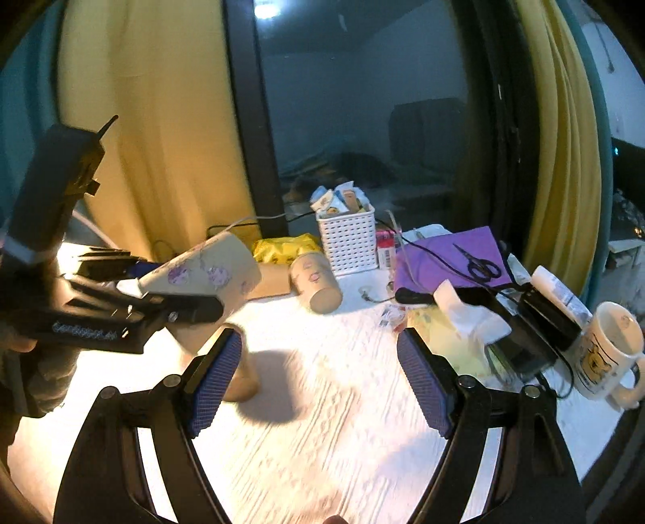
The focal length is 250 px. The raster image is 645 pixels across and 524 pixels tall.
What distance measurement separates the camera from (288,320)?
14.94 inches

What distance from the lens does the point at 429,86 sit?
1.856ft

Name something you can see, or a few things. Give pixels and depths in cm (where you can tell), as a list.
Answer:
- white basket (349, 240): 43.8 cm
- yellow bag (282, 248): 46.7 cm
- mug (609, 355)

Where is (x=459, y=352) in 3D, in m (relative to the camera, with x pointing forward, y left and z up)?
(0.212, -0.143, -0.089)

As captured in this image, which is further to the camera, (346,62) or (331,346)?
(346,62)

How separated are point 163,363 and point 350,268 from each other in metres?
0.370

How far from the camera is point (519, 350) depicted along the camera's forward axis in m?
0.190

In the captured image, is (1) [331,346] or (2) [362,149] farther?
(2) [362,149]

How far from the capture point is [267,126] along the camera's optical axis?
0.460 m

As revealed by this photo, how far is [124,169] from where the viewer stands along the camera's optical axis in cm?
33.9

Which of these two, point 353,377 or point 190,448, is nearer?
point 190,448

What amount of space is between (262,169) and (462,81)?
2.626ft

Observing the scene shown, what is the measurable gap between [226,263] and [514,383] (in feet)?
0.882

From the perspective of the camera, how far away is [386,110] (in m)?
0.548

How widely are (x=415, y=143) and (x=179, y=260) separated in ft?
2.284

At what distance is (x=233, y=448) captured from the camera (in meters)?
0.199

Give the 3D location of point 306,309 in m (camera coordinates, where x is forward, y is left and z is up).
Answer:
(0.394, 0.018, -0.073)

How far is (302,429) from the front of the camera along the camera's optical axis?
8.55 inches
